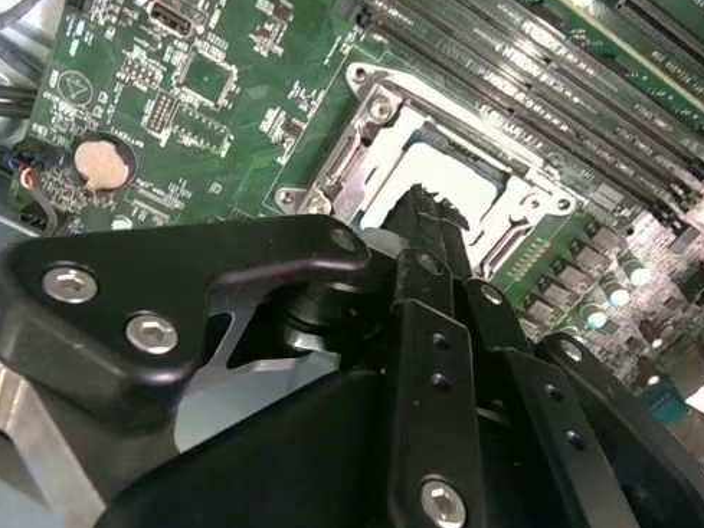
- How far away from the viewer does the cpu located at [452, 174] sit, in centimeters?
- 20.9 centimeters
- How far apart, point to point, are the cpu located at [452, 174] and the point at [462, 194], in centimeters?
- 0.9 centimeters
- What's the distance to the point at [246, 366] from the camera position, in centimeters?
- 10.4 centimeters
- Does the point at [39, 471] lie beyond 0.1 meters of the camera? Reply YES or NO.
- NO
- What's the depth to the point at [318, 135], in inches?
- 8.4 inches
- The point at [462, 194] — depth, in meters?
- 0.213 meters
